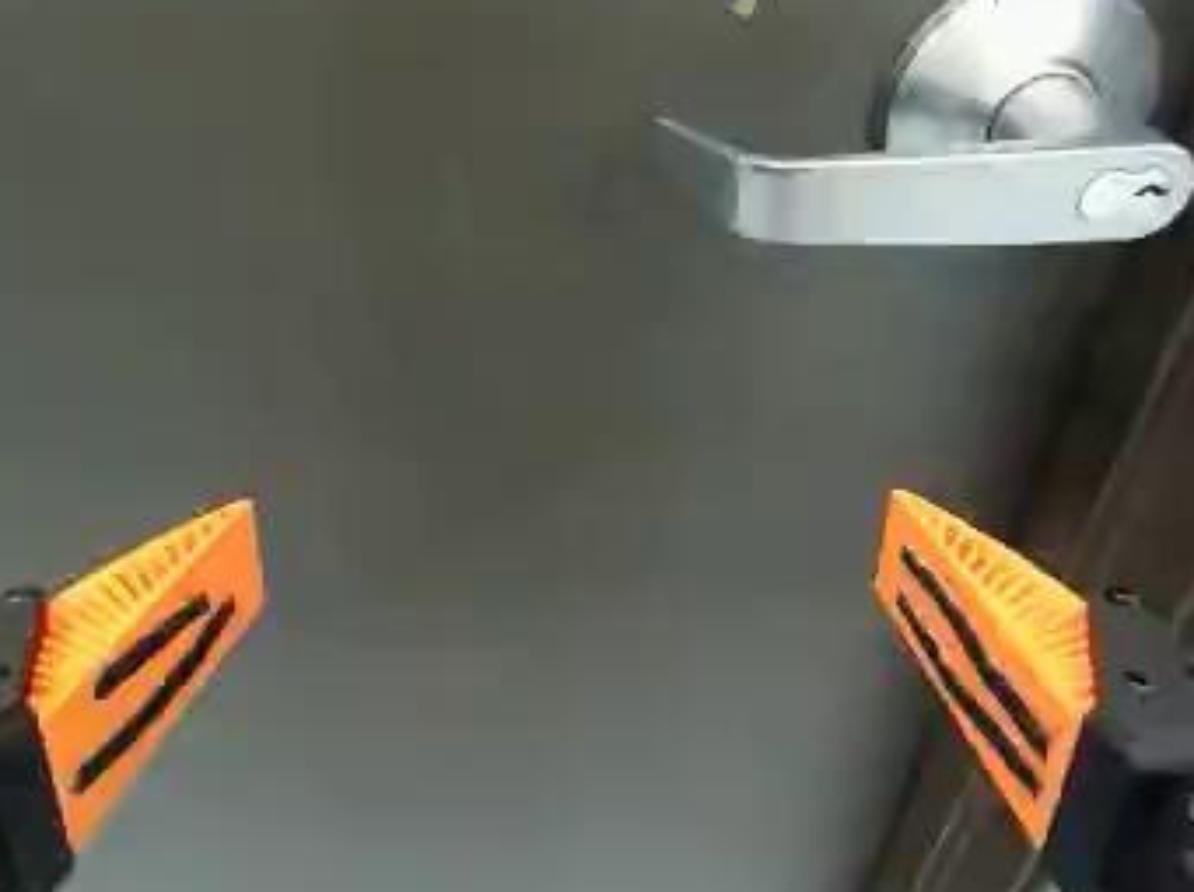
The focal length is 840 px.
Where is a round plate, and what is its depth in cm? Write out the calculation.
Pixel: (1027, 33)
Opposite edges: (897, 63), (1160, 50)
Apparent size = √((1160 − 897)² + (63 − 50)²) = 263 px
Physical size ≈ 8.2 cm
Depth = focal length × physical size / apparent size = 840 × 8.2 / 263 = 26.2 cm
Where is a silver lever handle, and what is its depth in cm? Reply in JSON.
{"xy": [947, 190], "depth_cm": 21.6}
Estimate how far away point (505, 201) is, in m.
0.29
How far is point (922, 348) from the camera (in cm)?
32.2
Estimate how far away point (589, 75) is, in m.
0.27
